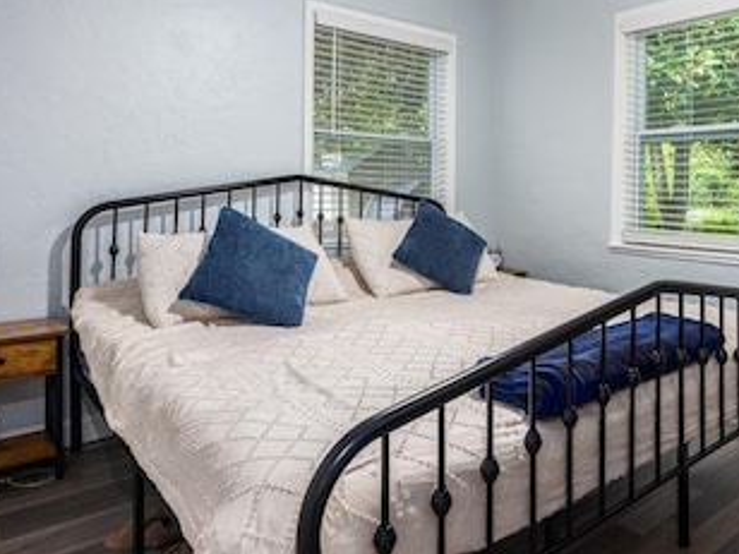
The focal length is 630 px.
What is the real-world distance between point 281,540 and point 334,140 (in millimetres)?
2921

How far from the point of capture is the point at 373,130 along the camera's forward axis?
402 cm

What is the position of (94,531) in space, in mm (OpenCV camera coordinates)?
(-909, 850, 2574)

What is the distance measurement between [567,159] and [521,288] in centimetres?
109

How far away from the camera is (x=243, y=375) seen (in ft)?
6.61

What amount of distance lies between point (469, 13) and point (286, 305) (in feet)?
8.89

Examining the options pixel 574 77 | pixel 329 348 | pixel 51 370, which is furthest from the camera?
pixel 574 77

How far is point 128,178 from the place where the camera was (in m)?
3.30

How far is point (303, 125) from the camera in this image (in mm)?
3707

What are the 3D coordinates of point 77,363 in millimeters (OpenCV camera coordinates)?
(-1225, 341, 3145)

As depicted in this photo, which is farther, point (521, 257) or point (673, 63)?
point (521, 257)

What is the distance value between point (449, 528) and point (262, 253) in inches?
63.8

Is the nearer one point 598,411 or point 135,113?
point 598,411

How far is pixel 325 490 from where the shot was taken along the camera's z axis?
1.23 m

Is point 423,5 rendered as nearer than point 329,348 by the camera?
No

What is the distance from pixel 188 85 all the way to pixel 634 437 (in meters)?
2.72

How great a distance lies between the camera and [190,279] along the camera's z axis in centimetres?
281

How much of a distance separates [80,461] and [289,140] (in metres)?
1.81

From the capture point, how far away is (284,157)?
3.68 metres

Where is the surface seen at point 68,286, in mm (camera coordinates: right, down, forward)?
(-1322, 8, 3229)

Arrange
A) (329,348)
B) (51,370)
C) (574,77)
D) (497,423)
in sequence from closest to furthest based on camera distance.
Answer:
1. (497,423)
2. (329,348)
3. (51,370)
4. (574,77)

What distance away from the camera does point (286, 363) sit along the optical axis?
2142 mm

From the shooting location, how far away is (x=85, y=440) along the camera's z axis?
3396mm
